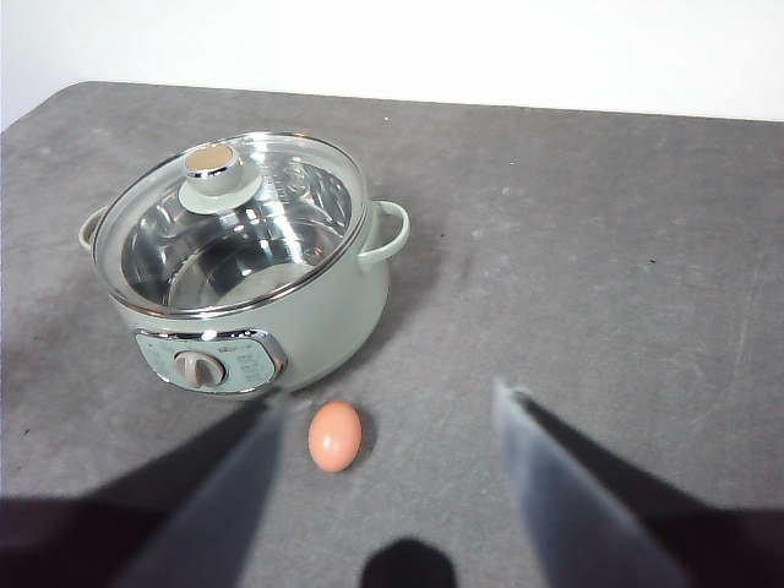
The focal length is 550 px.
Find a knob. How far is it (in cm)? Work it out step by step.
Position in the image: (200, 368)
Opposite edges: (177, 369), (224, 369)
Apparent size = 224 - 177 = 47 px
Physical size ≈ 3.8 cm
Distance = focal length * physical size / apparent size = 550 * 3.8 / 47 = 44.5 cm
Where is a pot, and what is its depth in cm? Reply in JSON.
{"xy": [240, 256], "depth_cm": 57.3}
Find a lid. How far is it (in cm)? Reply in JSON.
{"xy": [243, 217], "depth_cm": 55.3}
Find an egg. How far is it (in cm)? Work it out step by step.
Position in the image: (336, 429)
Opposite edges: (335, 401), (335, 471)
Apparent size = 471 - 401 = 70 px
Physical size ≈ 5.6 cm
Distance = focal length * physical size / apparent size = 550 * 5.6 / 70 = 44.0 cm
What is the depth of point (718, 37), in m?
0.653
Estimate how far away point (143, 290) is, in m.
0.480
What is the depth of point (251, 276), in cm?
58.1
